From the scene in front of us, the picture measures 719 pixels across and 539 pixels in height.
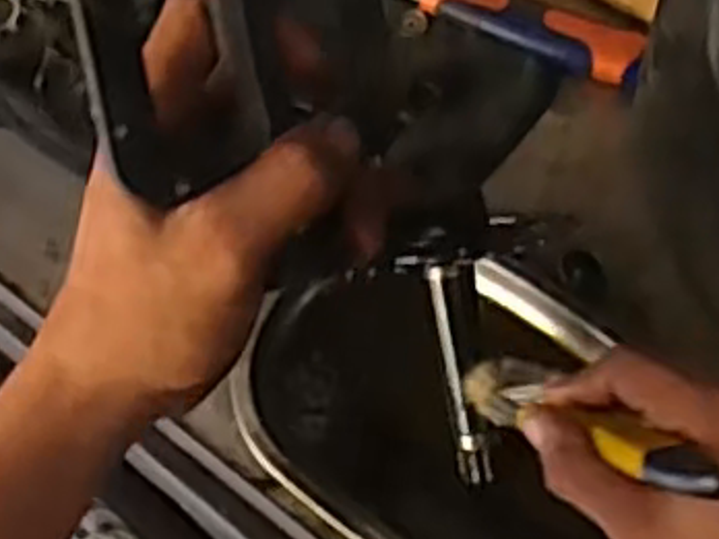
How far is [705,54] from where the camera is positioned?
51.5 cm

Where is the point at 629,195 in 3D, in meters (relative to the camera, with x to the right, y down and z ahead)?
(0.141, -0.039, 0.642)

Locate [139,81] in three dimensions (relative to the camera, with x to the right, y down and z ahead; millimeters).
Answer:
(-64, -55, 370)

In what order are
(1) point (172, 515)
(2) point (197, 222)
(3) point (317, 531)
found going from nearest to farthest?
(2) point (197, 222) < (3) point (317, 531) < (1) point (172, 515)

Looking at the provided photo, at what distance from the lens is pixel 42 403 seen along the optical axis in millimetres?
374

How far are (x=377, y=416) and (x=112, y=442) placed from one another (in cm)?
35.3

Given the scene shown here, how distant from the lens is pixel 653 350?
0.64m

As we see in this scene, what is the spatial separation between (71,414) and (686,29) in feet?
1.01

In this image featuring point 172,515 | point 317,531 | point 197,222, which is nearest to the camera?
point 197,222

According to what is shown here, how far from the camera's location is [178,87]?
0.38m

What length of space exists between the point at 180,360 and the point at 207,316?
1.6 centimetres

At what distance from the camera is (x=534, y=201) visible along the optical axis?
25.83 inches

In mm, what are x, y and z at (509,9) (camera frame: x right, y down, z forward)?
(83, -144, 683)

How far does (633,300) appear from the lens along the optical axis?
0.64 metres

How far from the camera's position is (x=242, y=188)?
0.37 meters

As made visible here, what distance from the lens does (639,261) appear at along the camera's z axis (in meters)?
0.64

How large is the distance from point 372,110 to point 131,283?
0.10m

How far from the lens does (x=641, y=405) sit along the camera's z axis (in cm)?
45.1

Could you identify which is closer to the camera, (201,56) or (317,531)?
(201,56)

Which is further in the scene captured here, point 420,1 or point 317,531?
point 420,1

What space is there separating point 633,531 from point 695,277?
7.67 inches

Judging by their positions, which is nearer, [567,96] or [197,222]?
[197,222]

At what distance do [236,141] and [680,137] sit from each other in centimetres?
26.6
